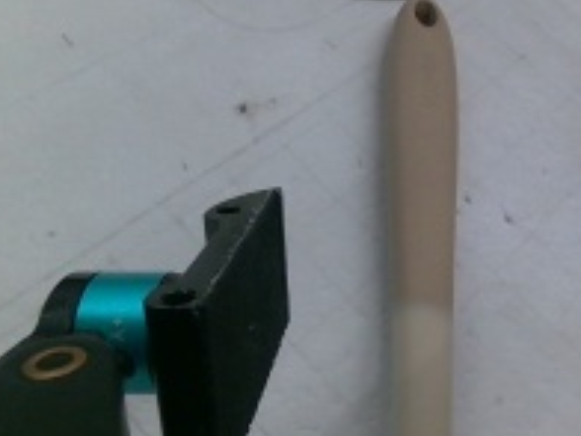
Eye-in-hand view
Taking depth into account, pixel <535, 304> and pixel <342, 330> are 0.06 metres apart.
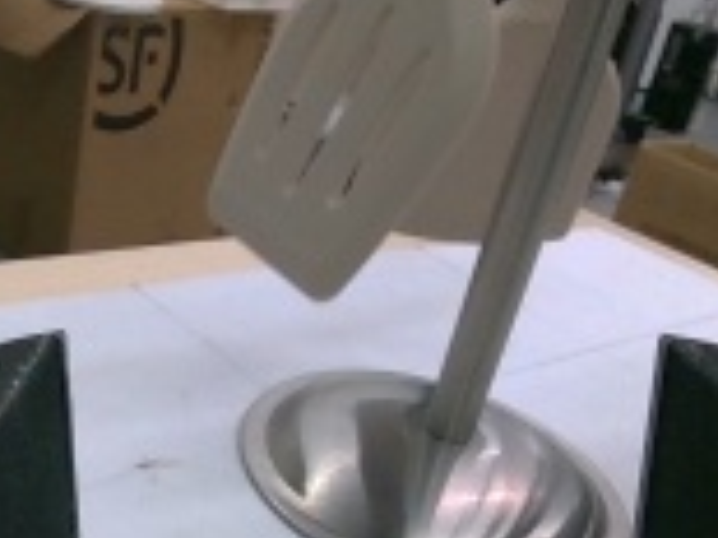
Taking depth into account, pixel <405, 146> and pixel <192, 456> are 0.14 metres apart.
